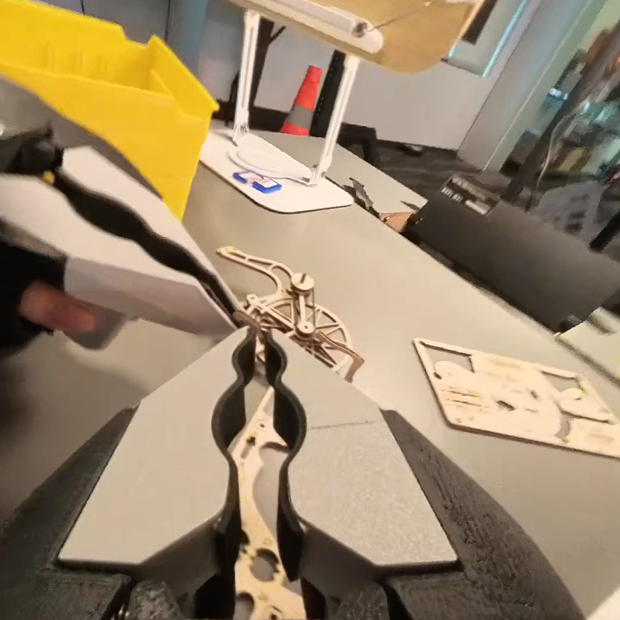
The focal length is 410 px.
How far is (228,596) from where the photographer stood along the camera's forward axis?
0.475 feet

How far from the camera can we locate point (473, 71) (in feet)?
15.351

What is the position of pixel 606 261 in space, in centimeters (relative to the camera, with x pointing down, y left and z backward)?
(-4.6, -32.9, -52.9)

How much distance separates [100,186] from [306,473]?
14.3 cm

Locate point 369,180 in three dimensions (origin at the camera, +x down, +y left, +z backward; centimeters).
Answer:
(-19.2, -8.3, -69.7)

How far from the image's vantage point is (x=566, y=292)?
0.532m

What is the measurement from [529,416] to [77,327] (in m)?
0.308

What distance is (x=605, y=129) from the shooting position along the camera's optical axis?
5.757m

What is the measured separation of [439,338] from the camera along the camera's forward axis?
371 millimetres

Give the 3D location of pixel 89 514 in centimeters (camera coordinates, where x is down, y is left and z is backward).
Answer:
(3.6, 3.9, -6.3)

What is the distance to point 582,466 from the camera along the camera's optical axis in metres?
0.294

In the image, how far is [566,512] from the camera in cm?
25.2

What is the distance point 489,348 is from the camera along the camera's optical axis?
38.6cm

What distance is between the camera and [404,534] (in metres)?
0.066
